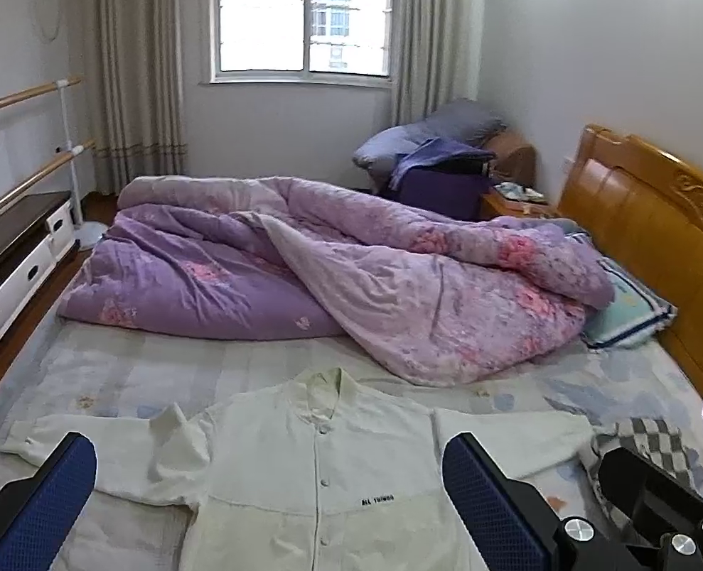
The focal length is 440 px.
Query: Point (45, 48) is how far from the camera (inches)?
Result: Around 86.9in.
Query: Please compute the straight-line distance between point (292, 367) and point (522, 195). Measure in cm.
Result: Straight line: 190.0cm.
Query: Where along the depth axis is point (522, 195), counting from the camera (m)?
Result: It's 2.373m away.
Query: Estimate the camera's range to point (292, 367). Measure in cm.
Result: Estimated at 105.0cm.
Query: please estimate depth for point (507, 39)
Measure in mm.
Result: Roughly 2664mm from the viewpoint.
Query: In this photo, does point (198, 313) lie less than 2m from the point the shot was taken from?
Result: Yes.
